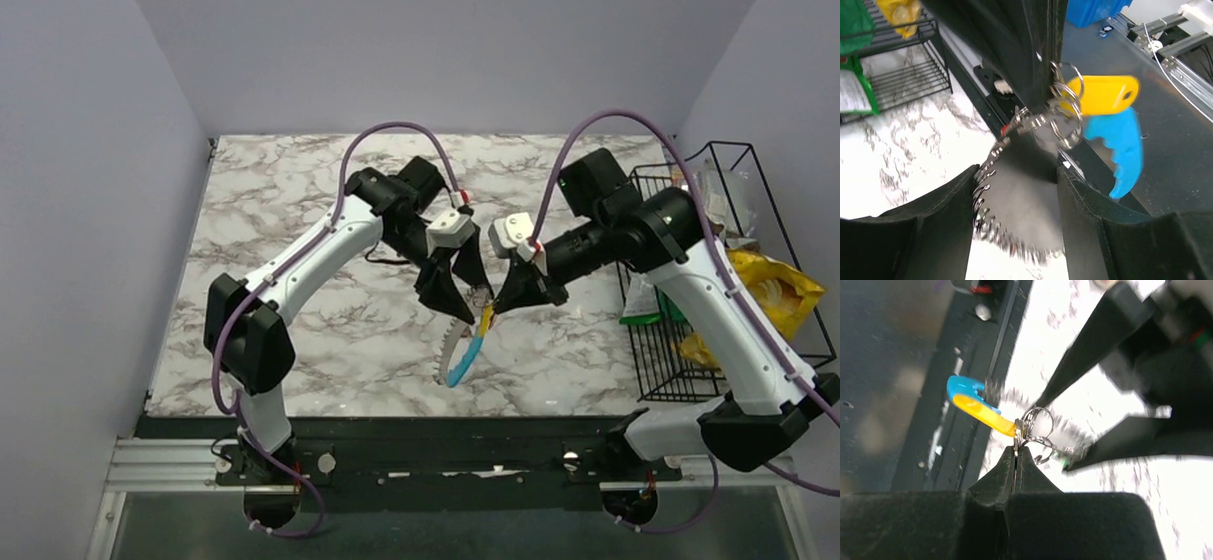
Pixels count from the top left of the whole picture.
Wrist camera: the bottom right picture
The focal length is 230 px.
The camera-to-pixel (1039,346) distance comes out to 0.487 meters.
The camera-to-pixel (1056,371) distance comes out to 0.153 meters.
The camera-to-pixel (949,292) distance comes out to 0.498 meters.
